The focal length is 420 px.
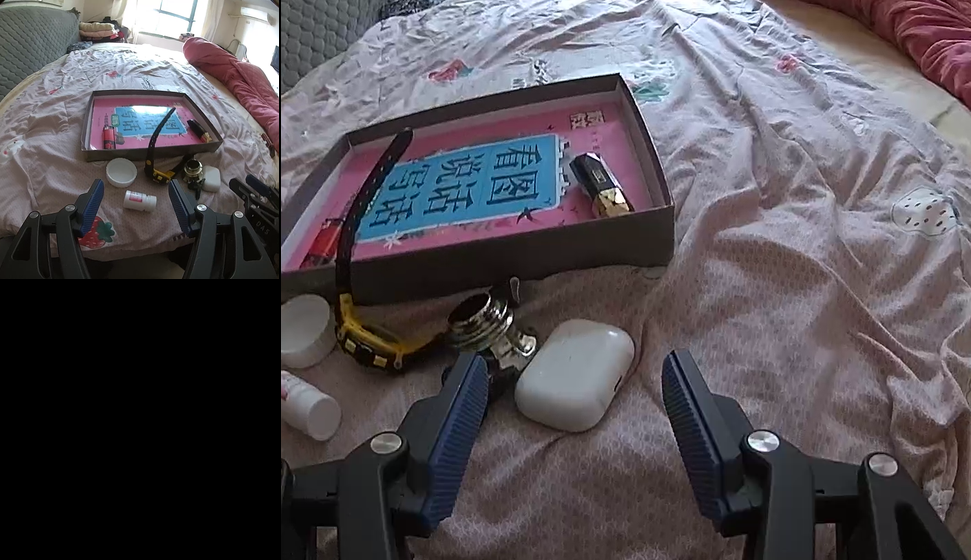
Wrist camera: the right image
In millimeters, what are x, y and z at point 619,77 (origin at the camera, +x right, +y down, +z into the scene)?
(-3, -195, 376)

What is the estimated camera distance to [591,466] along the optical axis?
166 mm

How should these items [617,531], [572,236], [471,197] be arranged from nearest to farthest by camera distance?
1. [617,531]
2. [572,236]
3. [471,197]

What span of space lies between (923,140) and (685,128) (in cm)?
24.2

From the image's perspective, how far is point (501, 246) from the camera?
21.9cm

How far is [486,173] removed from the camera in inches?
12.57

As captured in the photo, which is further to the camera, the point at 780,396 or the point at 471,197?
the point at 471,197

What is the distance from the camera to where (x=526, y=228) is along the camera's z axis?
0.268m

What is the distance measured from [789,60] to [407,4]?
53.01 inches

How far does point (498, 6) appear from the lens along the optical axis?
797 millimetres

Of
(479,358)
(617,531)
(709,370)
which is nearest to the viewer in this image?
(479,358)

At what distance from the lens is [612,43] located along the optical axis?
558mm

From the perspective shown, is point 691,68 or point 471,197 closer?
point 471,197

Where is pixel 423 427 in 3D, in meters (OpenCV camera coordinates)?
(-0.043, 0.033, 0.080)

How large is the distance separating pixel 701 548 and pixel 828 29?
83.8cm

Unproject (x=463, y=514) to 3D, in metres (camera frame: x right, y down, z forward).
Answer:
(-0.068, 0.106, 0.157)

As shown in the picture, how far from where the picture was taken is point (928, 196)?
0.845 ft

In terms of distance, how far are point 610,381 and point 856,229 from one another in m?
0.190

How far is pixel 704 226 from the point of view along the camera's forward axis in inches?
9.49

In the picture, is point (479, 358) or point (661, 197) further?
point (661, 197)

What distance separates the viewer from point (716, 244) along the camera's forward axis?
23.8 centimetres

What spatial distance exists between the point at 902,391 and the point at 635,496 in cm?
13.6

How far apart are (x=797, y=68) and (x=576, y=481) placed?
489 millimetres
